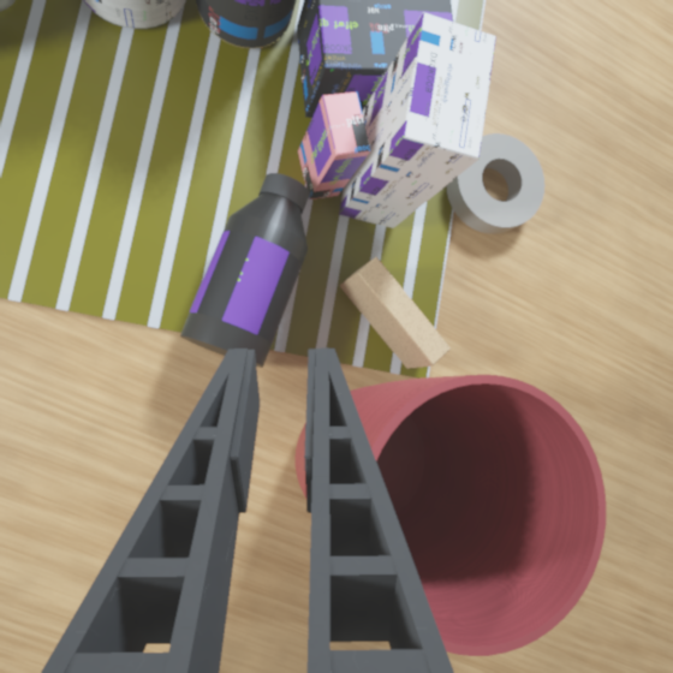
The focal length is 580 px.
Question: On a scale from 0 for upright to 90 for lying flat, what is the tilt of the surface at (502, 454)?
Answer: 2 degrees.

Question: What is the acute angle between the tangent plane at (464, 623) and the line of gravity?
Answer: 0 degrees.

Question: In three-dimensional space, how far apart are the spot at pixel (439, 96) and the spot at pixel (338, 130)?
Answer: 6.3 cm.

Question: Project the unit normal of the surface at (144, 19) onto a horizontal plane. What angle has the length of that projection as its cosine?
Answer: 0 degrees.

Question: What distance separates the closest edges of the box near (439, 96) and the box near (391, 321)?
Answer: 3.6 cm.

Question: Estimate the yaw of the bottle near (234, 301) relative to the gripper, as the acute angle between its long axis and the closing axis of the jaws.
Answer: 69 degrees.

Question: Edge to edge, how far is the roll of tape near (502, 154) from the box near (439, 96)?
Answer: 3.5 cm.

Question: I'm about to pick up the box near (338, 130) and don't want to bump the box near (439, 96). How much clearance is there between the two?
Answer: 0.3 cm.

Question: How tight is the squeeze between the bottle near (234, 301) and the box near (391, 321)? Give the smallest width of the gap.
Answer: 3.1 cm.

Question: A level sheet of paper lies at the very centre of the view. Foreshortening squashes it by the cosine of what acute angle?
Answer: 14 degrees.

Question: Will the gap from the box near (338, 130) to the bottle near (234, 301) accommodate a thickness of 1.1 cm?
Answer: No.

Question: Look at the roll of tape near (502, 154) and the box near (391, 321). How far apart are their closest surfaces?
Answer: 8.8 cm.

